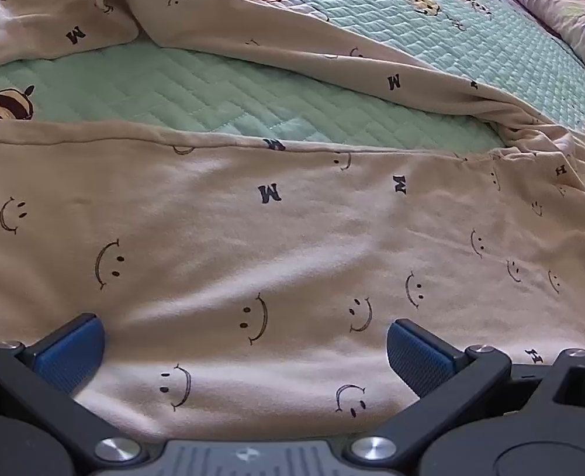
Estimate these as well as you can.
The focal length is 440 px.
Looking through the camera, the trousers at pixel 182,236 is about 16.5 centimeters away.
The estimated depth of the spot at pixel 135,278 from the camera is 14.6 centimeters.
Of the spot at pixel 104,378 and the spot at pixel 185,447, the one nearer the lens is the spot at pixel 185,447.
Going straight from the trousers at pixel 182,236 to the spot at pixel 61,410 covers 10.4 centimeters.
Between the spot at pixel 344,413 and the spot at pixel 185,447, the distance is 9.6 centimeters.
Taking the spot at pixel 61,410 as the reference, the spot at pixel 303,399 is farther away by 7.8 centimeters.
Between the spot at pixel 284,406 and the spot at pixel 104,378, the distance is 6.0 centimeters.
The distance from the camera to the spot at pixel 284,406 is 13.9 centimeters.
